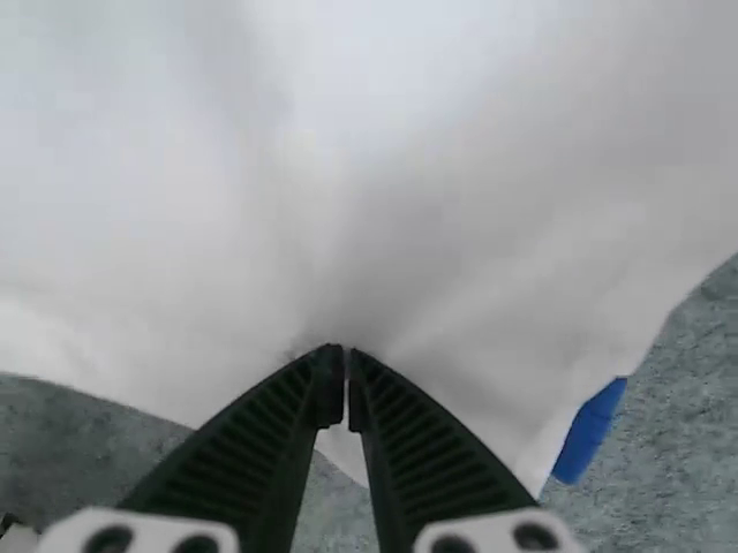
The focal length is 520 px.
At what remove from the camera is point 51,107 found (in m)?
0.138

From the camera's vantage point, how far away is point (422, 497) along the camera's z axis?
0.283 ft

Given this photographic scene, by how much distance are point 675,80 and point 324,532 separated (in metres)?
0.208

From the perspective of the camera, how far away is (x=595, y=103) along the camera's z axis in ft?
0.452

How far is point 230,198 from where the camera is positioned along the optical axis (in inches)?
6.04

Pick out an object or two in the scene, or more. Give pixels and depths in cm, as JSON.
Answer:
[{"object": "white shirt", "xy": [369, 151], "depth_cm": 14.5}]

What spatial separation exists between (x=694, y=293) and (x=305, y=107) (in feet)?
0.420

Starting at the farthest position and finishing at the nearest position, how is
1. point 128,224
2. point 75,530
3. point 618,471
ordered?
1. point 618,471
2. point 128,224
3. point 75,530

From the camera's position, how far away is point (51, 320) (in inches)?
6.72

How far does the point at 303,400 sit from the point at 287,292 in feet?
0.192

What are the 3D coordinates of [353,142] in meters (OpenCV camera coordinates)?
(-0.007, -0.037, 0.144)

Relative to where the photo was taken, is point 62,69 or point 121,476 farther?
point 121,476

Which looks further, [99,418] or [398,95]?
[99,418]

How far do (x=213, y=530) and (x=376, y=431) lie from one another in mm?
38

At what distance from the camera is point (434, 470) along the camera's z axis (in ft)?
0.301

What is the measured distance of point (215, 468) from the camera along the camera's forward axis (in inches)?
3.49

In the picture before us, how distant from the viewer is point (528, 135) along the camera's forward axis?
14.0 centimetres

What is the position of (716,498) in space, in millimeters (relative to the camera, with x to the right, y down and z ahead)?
(127, 84, 196)
